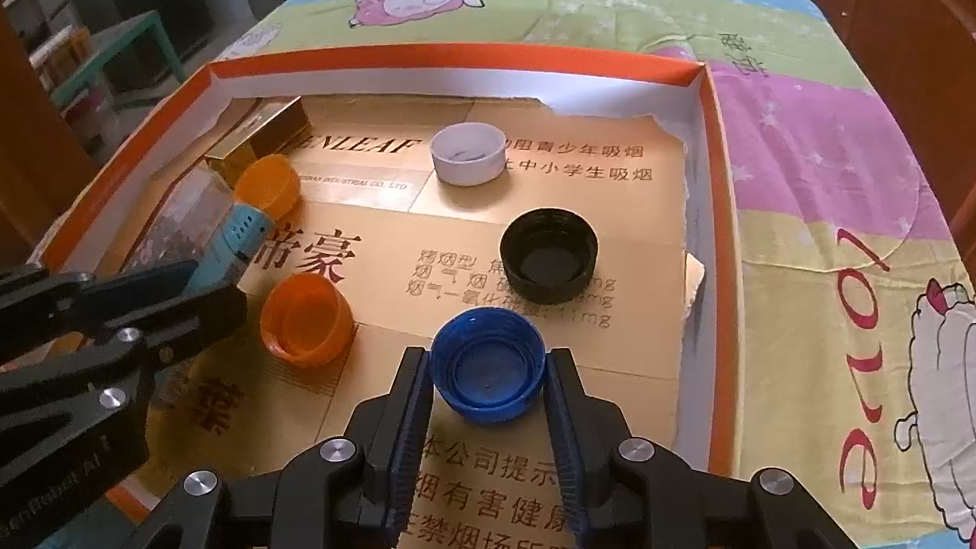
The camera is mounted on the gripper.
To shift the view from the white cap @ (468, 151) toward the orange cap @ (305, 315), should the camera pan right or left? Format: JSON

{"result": "left"}

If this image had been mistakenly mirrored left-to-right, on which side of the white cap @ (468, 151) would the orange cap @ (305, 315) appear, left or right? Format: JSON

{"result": "right"}

